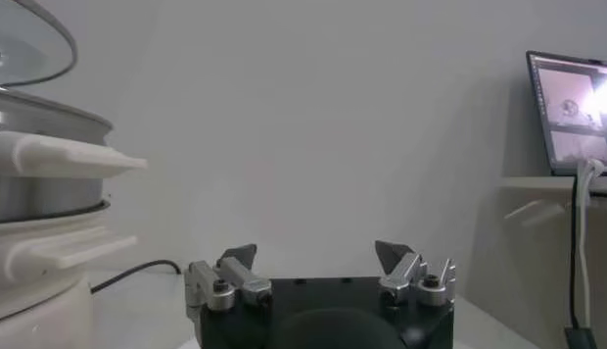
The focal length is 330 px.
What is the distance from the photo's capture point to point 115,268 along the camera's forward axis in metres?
0.566

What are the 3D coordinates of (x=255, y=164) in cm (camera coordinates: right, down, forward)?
(-8.8, -1.9, 59.8)

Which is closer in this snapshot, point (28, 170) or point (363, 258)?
point (28, 170)

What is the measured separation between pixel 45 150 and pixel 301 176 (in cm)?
45.4

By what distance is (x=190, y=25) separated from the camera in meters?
0.585

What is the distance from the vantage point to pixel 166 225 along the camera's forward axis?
0.578 meters

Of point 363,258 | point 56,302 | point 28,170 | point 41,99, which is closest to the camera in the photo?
point 28,170

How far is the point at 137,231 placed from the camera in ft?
1.875

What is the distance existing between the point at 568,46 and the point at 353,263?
2.149 feet

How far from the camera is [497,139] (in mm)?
664

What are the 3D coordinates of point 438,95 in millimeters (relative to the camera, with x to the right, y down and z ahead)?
(271, -158, 646)

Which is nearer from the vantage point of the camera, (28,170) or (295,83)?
(28,170)

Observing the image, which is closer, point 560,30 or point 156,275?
point 156,275

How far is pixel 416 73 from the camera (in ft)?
2.099

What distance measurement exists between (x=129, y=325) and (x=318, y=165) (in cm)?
38.3

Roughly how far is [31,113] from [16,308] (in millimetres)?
117

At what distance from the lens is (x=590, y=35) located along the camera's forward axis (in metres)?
0.693

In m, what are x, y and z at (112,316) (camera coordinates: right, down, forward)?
(-0.232, 0.172, 0.394)

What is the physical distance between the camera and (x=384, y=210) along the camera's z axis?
630mm

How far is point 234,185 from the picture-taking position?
0.593m

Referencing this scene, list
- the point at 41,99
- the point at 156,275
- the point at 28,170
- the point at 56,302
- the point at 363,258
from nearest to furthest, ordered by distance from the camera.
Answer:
the point at 28,170, the point at 41,99, the point at 56,302, the point at 156,275, the point at 363,258

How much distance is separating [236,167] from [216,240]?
0.137 meters

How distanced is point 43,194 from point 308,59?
0.497 metres
